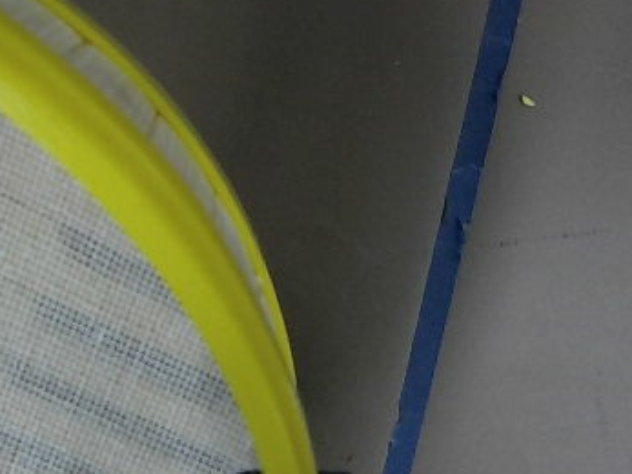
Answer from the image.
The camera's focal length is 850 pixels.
Prompt: how far apart the surface at (417, 381) and the surface at (430, 447)
Give it in millimetres. Number only.
Response: 26

Prompt: How much more remote from the camera is the surface at (556, 217) than the surface at (37, 161)? Give it in millimetres. Number only.
Response: 154

Prompt: Tell me how far it is between the surface at (556, 217) and the surface at (217, 323). Give it in millimetres. Number only.
Response: 195

